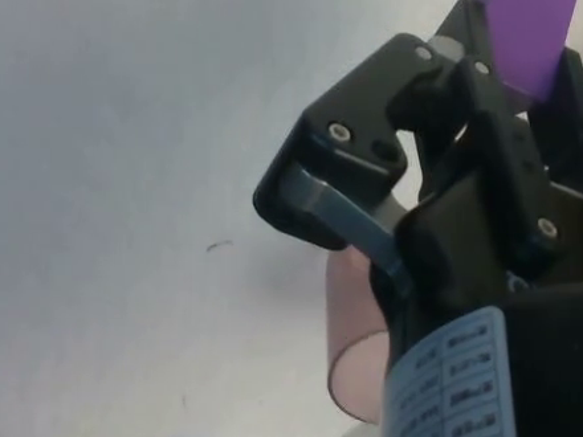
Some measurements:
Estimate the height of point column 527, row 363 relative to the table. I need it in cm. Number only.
28.5
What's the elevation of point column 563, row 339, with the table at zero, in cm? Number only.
28.3
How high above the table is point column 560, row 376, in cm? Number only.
28.9
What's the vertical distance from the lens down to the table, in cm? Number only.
36.1
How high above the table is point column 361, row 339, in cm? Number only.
9.9
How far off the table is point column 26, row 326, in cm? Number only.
0.0
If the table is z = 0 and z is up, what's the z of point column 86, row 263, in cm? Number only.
0.0
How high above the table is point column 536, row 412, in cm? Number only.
29.3
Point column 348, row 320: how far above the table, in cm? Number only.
8.0
